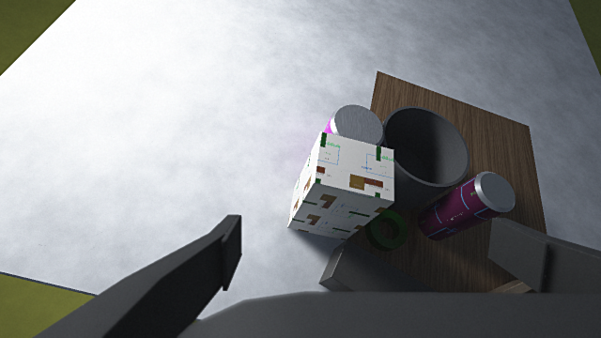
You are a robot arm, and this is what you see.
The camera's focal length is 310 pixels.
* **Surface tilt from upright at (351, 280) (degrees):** 90 deg
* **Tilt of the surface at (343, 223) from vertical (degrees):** 0 deg
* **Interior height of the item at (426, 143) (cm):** 9 cm
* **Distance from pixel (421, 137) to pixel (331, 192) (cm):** 26 cm
